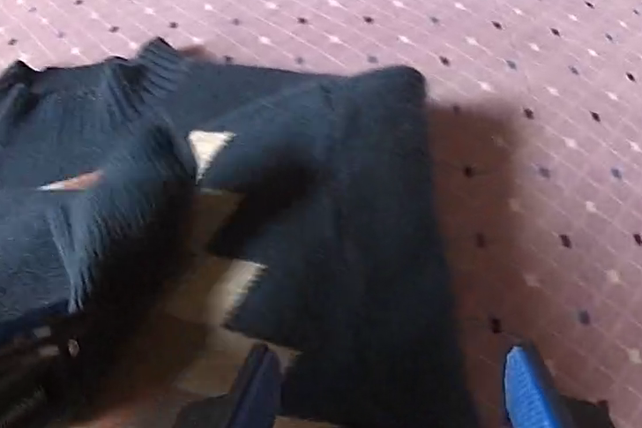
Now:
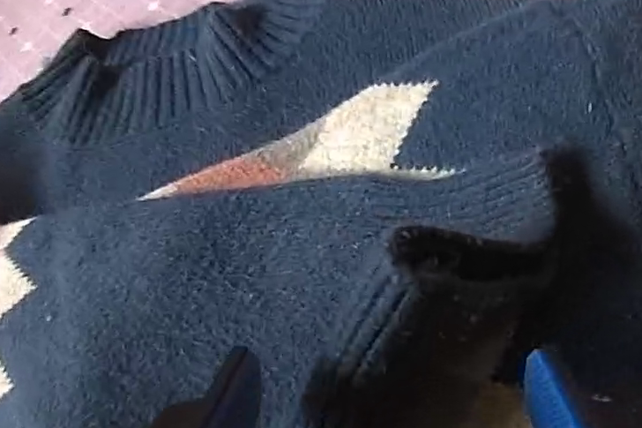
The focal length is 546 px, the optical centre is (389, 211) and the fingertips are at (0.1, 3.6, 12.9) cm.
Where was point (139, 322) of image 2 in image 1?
[20, 262]
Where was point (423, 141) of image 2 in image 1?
[216, 171]
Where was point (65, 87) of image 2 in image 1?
[1, 103]
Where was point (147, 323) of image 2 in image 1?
[25, 264]
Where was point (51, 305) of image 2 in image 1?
out of view
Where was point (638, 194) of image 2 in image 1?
[340, 224]
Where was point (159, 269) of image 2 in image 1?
[39, 232]
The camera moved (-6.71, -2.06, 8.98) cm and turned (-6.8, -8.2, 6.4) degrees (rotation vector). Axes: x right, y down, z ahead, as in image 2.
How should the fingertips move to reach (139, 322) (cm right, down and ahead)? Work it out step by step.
In image 1: (20, 262)
Lens distortion: too large to triangulate
Depth by eye ~ 17.3 cm
Right of the camera ~ -8.7 cm
Down from the camera ~ 3.9 cm
Offset = (right, down, depth) - fingertips = (-8.7, 3.9, 17.3) - (0.1, 3.6, 12.9) = (-8.8, 0.3, 4.4) cm
Between the fingers? no
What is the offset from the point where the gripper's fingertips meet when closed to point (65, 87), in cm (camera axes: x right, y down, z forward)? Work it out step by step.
In image 1: (1, 103)
Lens distortion: too large to triangulate
Depth by eye ~ 25.6 cm
Right of the camera ~ -17.8 cm
Down from the camera ~ -6.8 cm
Offset = (right, down, depth) - fingertips = (-17.8, -6.8, 25.6) - (0.1, 3.6, 12.9) = (-17.9, -10.4, 12.7) cm
Between the fingers? no
